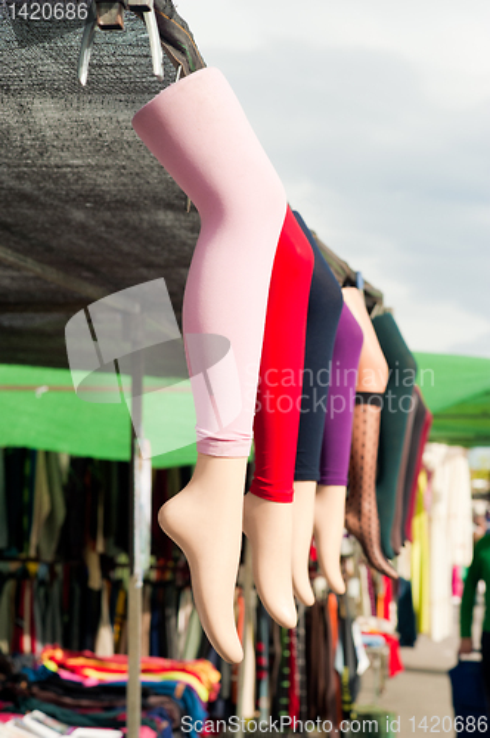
Can you tell how much farther the camera is from the purple legging at pixel (341, 402) than from the mannequin foot at pixel (211, 543)?
A. 109 centimeters B. 225 centimeters C. 53 centimeters
C
Can you measure the navy blue legging at pixel (318, 360) to the red legging at pixel (282, 366)?
A. 43 centimeters B. 23 centimeters C. 13 centimeters
B
Distance to the green legging at pixel (393, 422) exceeds distance to the red legging at pixel (282, 366) by how much?
A. 193 centimeters B. 88 centimeters
B
Could you estimate how far the navy blue legging at pixel (318, 360) is from the camera?
A. 164 centimeters B. 83 centimeters C. 42 centimeters D. 326 centimeters
A
Quick one: the point at (216, 115) or the point at (95, 102), which is farther out from the camera?
A. the point at (95, 102) B. the point at (216, 115)
A
How far does the mannequin foot at pixel (211, 543) sit from the green legging at pixel (393, 422)?
A. 59 centimeters B. 32 centimeters C. 197 centimeters D. 108 centimeters
D
Can you tell how far the point at (282, 532) is from the camera?
A. 51 centimeters B. 239 centimeters C. 143 centimeters D. 85 centimeters
C
